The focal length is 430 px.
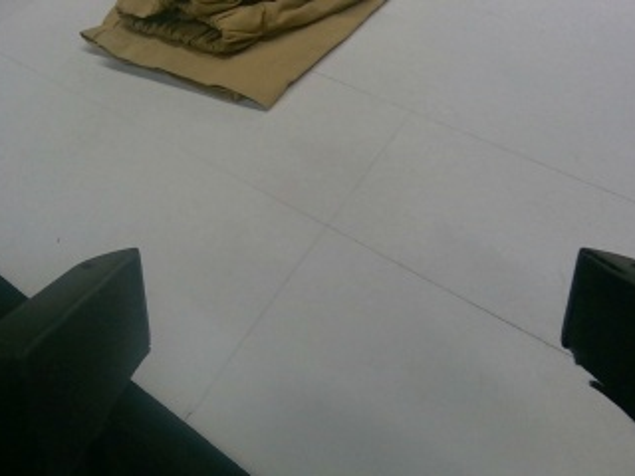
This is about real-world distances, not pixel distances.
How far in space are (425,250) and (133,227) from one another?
5.89 inches

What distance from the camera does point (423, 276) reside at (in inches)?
7.97

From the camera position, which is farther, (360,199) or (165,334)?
(360,199)

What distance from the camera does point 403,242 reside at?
0.694 ft

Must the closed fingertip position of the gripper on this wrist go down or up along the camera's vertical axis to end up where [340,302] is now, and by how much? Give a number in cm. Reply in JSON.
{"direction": "down", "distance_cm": 2.1}

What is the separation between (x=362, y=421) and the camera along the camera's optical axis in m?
0.173

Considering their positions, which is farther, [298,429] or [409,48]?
[409,48]

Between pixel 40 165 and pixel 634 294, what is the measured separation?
0.924 ft

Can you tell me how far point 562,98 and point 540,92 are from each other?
0.041ft

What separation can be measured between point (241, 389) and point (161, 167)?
0.436 ft

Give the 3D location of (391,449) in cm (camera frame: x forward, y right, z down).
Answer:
(16.8, 2.9, 8.3)

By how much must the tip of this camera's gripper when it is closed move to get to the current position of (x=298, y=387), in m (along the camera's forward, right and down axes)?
(0.069, -0.016, 0.055)

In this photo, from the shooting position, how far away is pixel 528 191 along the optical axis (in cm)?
22.2

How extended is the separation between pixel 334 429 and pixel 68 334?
13.1 cm

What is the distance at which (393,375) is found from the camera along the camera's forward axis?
18.1 centimetres

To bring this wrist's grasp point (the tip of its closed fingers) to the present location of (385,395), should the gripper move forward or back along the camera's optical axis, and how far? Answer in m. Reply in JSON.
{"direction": "forward", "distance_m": 0.065}

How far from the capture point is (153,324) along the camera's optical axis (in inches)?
7.79

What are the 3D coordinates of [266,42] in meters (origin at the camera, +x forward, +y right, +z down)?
(0.277, -0.033, -0.126)

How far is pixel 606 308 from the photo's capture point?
8.1cm

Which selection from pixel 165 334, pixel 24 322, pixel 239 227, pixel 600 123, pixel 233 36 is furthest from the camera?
pixel 233 36

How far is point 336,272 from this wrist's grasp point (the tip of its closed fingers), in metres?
0.094

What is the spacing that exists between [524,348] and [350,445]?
85 millimetres

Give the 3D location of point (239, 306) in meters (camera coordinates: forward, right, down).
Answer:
(0.200, -0.036, 0.032)

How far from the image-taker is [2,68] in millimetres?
291

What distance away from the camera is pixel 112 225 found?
226 mm

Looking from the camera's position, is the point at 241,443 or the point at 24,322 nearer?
the point at 24,322

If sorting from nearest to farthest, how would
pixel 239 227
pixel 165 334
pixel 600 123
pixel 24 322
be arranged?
1. pixel 24 322
2. pixel 165 334
3. pixel 239 227
4. pixel 600 123
